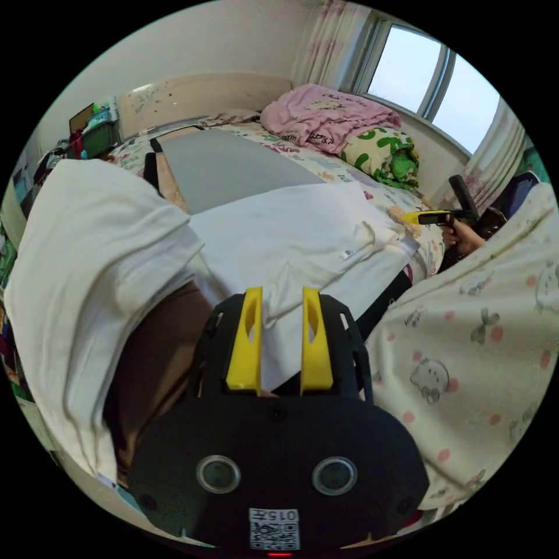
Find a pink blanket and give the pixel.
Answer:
(325, 116)

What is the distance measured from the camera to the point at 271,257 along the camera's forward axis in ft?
1.096

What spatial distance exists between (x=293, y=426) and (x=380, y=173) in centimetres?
120.4

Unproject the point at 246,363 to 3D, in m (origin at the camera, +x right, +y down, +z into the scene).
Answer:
(-0.016, 0.035, 0.069)

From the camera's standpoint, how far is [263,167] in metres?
0.539

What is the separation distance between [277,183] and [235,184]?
139 millimetres

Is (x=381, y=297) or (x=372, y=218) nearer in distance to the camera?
(x=381, y=297)

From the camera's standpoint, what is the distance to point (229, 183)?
45.3cm

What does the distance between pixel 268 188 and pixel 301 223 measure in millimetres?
185

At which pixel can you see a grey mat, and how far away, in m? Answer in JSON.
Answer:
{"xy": [226, 163], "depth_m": 0.531}

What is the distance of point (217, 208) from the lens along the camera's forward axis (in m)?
0.385

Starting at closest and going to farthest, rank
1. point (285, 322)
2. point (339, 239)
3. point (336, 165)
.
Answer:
point (285, 322)
point (339, 239)
point (336, 165)

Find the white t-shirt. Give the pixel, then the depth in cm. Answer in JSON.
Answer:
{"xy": [290, 227], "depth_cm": 38.6}

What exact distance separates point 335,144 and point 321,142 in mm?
86

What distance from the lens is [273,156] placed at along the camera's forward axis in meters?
0.620

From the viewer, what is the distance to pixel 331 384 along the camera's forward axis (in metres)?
0.061

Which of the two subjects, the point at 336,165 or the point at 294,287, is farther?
the point at 336,165

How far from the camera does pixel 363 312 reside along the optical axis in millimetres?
319

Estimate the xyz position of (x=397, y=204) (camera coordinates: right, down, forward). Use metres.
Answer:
(0.607, -0.430, 0.669)

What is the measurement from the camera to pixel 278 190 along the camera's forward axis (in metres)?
0.464
